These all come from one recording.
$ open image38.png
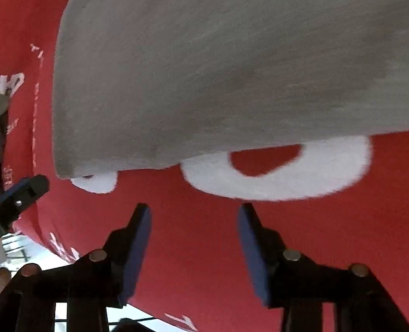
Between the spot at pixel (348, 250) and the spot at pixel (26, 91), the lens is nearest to the spot at pixel (348, 250).
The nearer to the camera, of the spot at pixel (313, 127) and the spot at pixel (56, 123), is the spot at pixel (313, 127).
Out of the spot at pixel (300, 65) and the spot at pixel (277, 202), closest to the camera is the spot at pixel (300, 65).
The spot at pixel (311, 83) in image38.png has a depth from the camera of 0.120 metres.
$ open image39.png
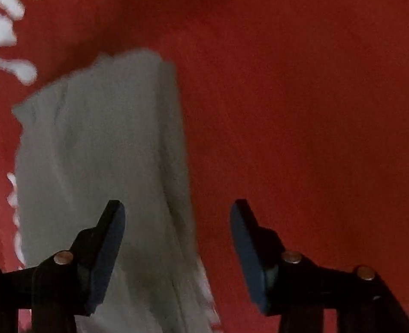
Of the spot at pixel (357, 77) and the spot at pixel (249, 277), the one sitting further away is the spot at pixel (357, 77).
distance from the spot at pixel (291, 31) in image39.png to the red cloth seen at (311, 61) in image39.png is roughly 0.027 metres
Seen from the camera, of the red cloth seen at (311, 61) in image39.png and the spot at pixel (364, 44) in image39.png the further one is the red cloth seen at (311, 61) in image39.png.
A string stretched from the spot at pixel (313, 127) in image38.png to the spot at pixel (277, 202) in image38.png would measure 0.051 metres.
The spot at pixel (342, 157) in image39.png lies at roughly 0.143 metres from the camera.
